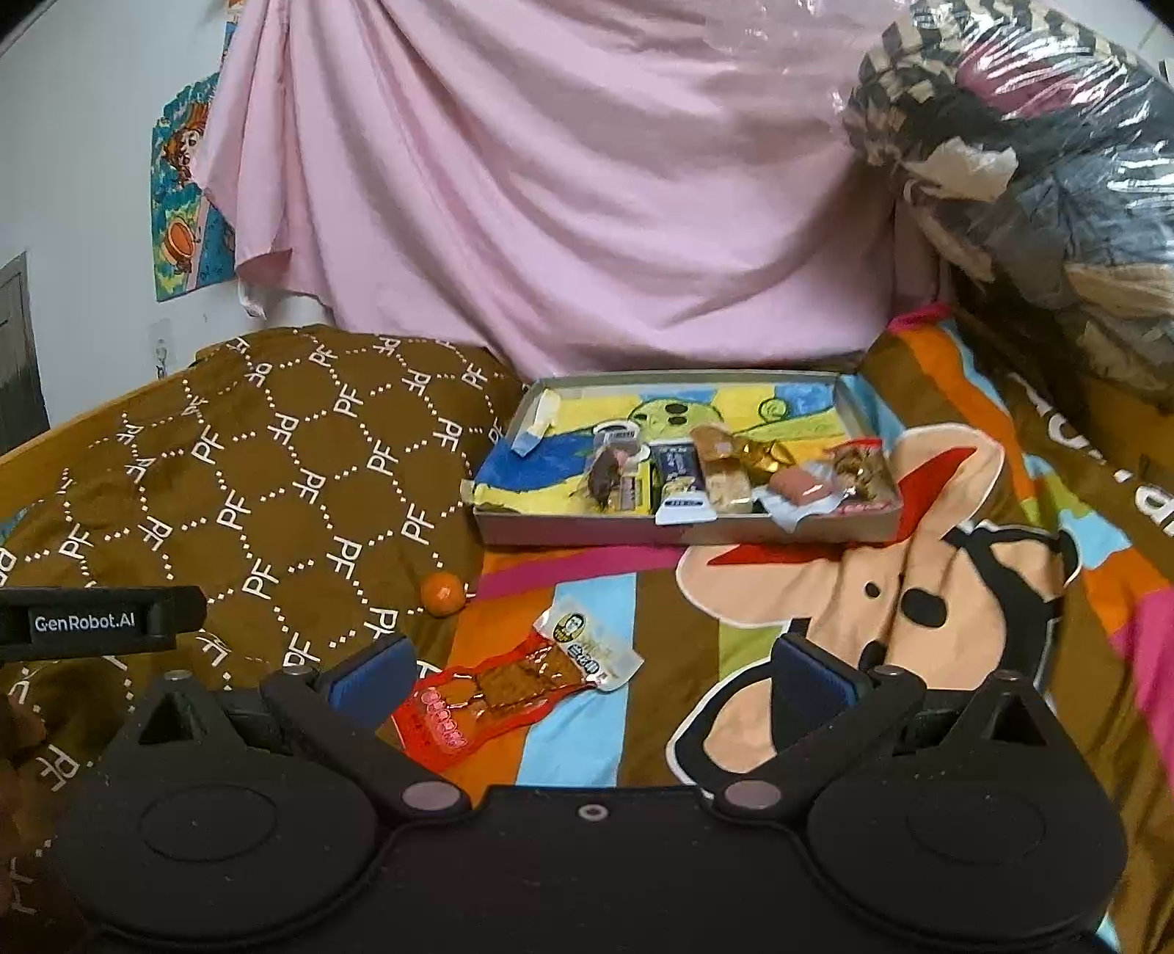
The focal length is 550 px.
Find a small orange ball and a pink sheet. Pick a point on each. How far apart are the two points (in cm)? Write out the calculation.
Small orange ball: pixel (442, 593), depth ≈ 41.1 cm
Pink sheet: pixel (587, 219), depth ≈ 59.7 cm
Gap across the image ≈ 42.6 cm
Depth gap = 59.7 - 41.1 = 18.6 cm
Distance = √(gap across the image² + depth gap²) = √(42.6² + 18.6²) = 46.5 cm
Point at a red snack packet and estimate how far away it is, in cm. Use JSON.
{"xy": [483, 696], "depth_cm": 34.7}
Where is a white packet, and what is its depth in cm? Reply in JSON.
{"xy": [591, 649], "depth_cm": 37.8}
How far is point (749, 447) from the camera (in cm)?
45.5
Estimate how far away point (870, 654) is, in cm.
33.8
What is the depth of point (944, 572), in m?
0.344
